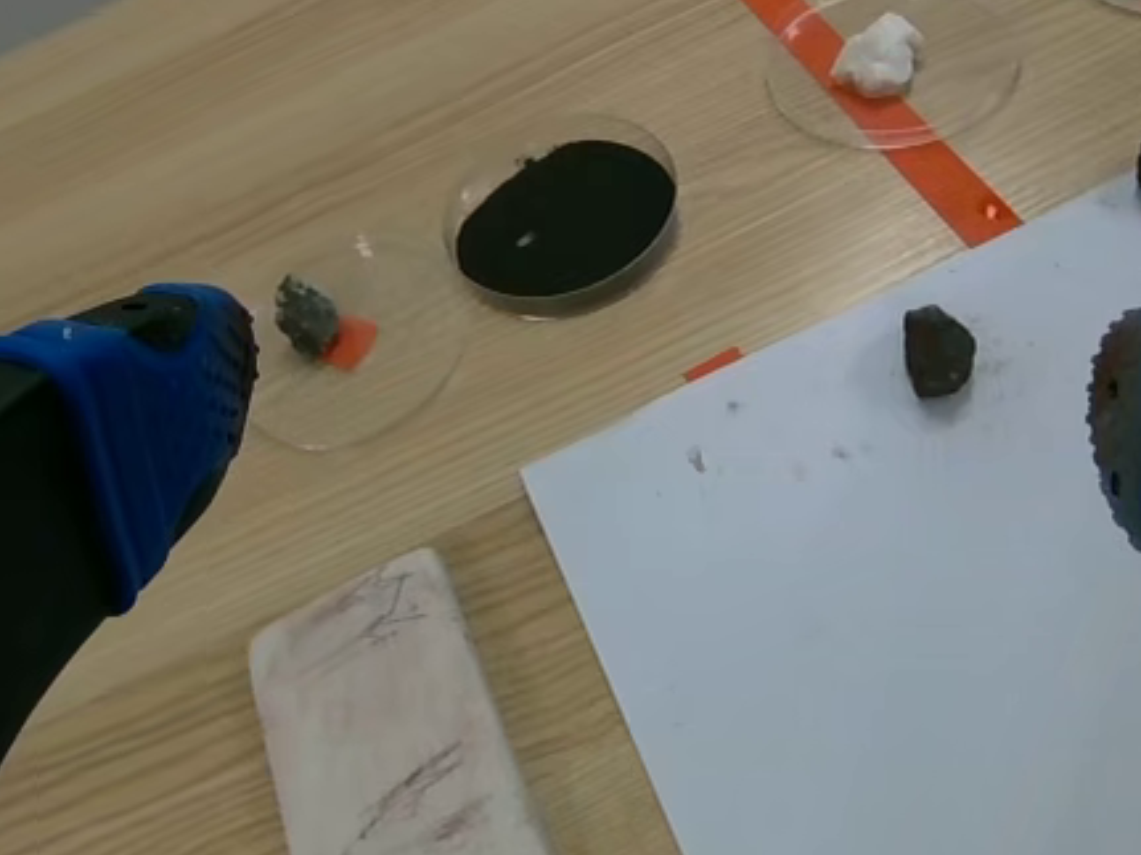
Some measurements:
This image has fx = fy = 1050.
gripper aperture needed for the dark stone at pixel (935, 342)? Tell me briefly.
Around 19 mm, I'd say.

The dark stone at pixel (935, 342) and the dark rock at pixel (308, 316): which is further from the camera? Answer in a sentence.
The dark rock is more distant.

